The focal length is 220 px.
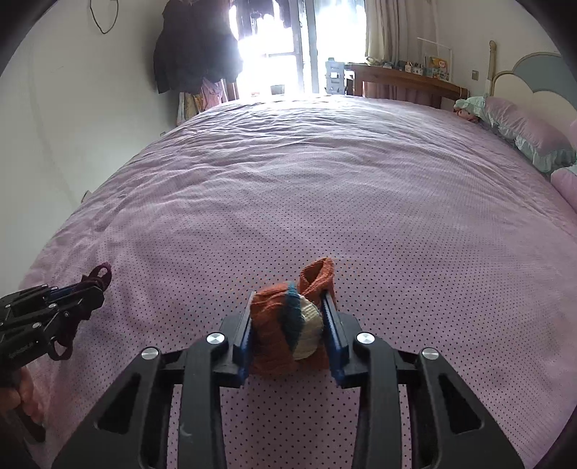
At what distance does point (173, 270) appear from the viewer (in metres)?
0.179

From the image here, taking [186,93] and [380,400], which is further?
[186,93]

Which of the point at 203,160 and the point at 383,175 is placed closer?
the point at 383,175

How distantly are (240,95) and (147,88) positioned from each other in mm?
1032

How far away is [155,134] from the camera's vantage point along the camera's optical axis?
1.450 meters

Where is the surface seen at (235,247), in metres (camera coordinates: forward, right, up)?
(0.195, -0.047, -0.005)

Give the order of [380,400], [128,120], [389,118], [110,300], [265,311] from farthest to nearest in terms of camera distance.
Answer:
[128,120] > [389,118] > [110,300] > [265,311] > [380,400]

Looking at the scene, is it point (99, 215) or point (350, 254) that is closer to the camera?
point (350, 254)

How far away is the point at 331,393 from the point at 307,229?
0.142 metres

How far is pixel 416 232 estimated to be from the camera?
0.638ft

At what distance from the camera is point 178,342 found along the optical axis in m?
0.131

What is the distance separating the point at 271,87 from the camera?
1.943 metres

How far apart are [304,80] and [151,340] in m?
2.418

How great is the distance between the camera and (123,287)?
0.166 metres

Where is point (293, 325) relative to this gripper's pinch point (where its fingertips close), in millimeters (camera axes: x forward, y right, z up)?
(-36, 1, 0)

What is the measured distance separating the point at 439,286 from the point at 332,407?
125 mm

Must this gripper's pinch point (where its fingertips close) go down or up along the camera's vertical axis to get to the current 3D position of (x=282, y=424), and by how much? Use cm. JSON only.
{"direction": "down", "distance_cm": 6.4}

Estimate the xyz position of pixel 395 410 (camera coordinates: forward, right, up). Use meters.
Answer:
(0.041, 0.029, -0.045)

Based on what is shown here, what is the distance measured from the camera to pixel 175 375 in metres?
0.061

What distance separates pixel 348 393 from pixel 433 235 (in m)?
0.171

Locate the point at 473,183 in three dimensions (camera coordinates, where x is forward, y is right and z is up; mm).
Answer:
(277, 326, 104)

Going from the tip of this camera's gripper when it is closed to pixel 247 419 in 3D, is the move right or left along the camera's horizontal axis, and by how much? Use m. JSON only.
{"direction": "left", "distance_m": 0.024}

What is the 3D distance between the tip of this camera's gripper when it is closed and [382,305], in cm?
6.8

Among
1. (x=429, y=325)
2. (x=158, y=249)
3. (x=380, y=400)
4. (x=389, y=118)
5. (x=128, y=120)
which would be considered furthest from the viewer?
(x=128, y=120)

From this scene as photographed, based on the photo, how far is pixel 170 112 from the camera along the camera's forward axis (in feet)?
5.087

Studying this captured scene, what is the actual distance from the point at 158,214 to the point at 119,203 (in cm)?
12.7

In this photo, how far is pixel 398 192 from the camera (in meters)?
0.250
